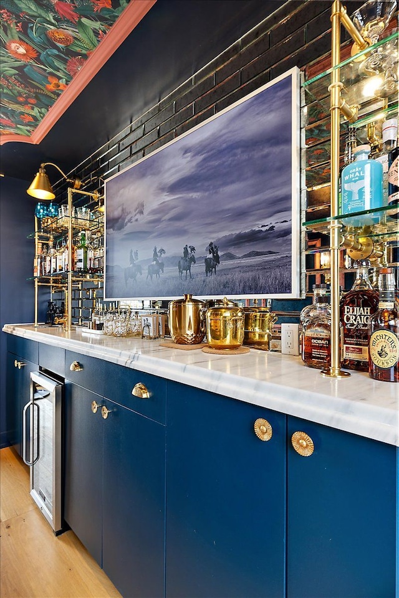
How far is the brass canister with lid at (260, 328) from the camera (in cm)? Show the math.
Edge pixels: (262, 307), (262, 350)
Real span ≈ 17.7 cm
Span in pixels = 350 - 307 = 43 px
Focal length ≈ 330 px
Distance = focal length · real span / span in pixels = 330 · 17.7 / 43 = 135.8 cm
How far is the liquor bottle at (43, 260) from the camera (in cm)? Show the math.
Edge pixels: (43, 245), (43, 276)
Real span ≈ 28.2 cm
Span in pixels = 276 - 245 = 31 px
Distance = focal length · real span / span in pixels = 330 · 28.2 / 31 = 300.2 cm
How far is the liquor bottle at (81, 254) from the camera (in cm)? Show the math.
Edge pixels: (81, 232), (80, 271)
Real span ≈ 30.3 cm
Span in pixels = √((81 - 80)² + (271 - 232)²) = 39 px
Distance = focal length · real span / span in pixels = 330 · 30.3 / 39 = 256.4 cm
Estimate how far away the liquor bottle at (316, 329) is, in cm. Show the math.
Edge pixels: (318, 288), (318, 369)
Real span ≈ 23.2 cm
Span in pixels = 369 - 288 = 81 px
Distance = focal length · real span / span in pixels = 330 · 23.2 / 81 = 94.5 cm
